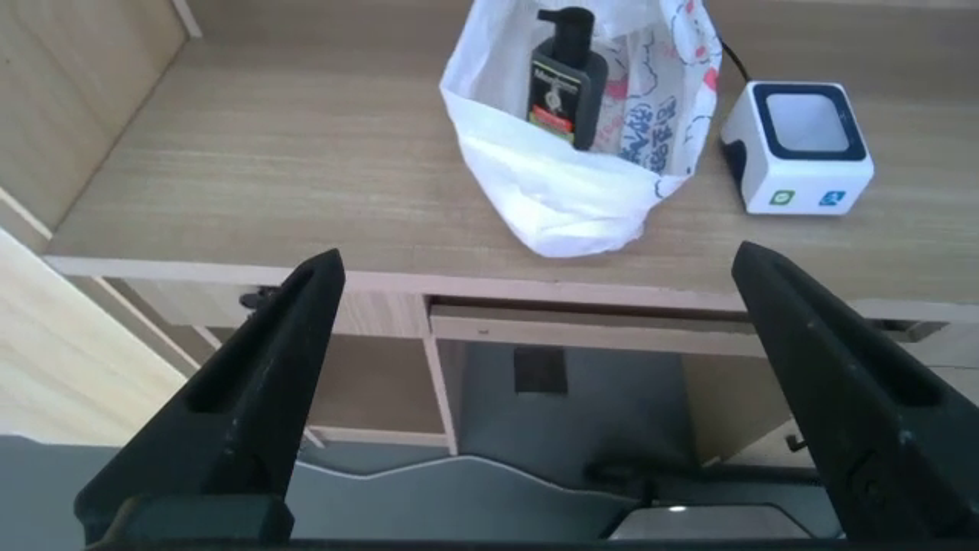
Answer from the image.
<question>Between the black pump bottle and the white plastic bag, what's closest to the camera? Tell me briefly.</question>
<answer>The black pump bottle is nearer the lens.</answer>
